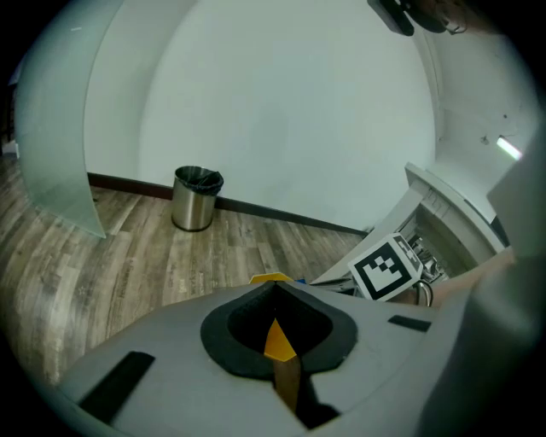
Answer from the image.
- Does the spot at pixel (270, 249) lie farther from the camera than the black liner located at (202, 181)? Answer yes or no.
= Yes.
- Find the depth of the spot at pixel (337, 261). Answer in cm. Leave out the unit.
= 114.1
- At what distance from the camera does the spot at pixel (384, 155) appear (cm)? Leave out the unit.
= 110.0
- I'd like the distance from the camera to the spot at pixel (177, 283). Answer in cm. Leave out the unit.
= 42.1
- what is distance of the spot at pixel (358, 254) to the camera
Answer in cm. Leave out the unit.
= 36.3
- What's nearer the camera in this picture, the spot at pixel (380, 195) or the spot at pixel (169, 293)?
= spot at pixel (169, 293)
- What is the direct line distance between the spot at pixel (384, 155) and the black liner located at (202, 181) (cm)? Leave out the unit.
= 176.9
